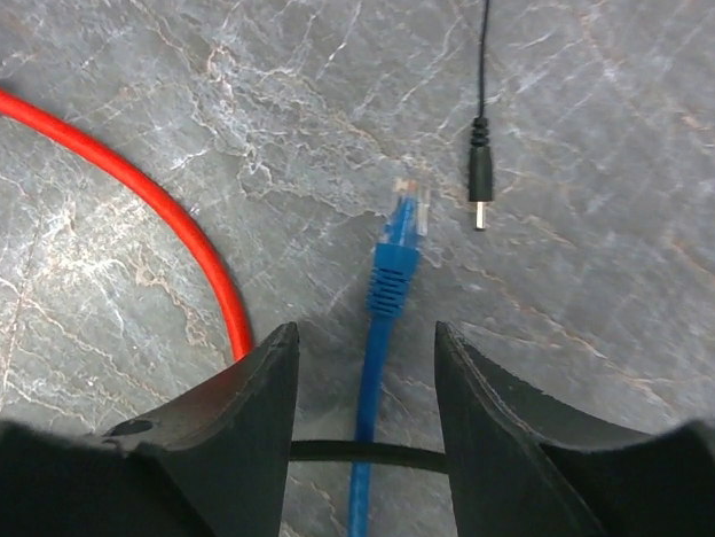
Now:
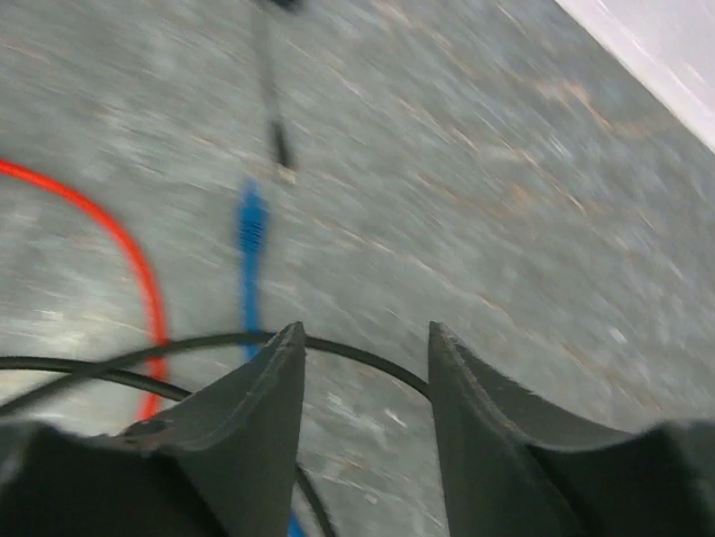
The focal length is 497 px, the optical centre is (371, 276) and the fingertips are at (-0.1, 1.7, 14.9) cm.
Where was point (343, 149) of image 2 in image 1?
[573, 181]
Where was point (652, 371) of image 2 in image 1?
out of view
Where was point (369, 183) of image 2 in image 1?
[598, 242]
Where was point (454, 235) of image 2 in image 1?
[702, 347]
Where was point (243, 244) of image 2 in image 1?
[374, 306]
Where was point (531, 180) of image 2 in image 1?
out of view
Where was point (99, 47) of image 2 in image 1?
out of view
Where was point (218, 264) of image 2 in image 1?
[340, 338]
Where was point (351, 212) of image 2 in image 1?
[558, 286]
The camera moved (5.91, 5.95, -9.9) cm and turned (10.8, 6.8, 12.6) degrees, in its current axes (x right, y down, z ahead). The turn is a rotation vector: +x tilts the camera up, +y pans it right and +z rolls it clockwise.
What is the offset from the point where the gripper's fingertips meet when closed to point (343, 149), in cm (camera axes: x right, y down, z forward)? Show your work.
In image 1: (573, 181)
Lens distortion: small
Without the rotation = (573, 181) rotated by (-10.8, -6.8, -12.6) degrees = (490, 244)
Disparity in x = 490 - 343 = 147 px
Pixels from centre = 490 - 371 = 119 px
Depth = (focal length * move right - pixels from centre * move ahead) / disparity = (497 * 5.91 - 119 * (-9.9)) / 147 = (2937.27 - (-1178.1)) / 147 = 4115.37 / 147 = 28.0 cm
Right of the camera = (x - centre x) * depth / focal length = (343 - 371) * 28.0 / 497 = -1.6 cm
Down from the camera = (y - centre y) * depth / focal length = (149 - 276) * 28.0 / 497 = -7.2 cm
Offset = (right, down, depth) - fingertips = (-1.6, -7.2, 28.0) - (-0.1, 1.7, 14.9) = (-1.5, -8.9, 13.1) cm
Between the fingers? no
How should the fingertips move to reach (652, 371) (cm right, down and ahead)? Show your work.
In image 1: out of view, so can't triangulate
Depth: about 30.5 cm
Right of the camera: about 17.4 cm
Down from the camera: about 5.9 cm
Offset = (right, down, depth) - fingertips = (17.4, 5.9, 30.5) - (-0.1, 1.7, 14.9) = (17.5, 4.2, 15.6) cm
Between the fingers? no
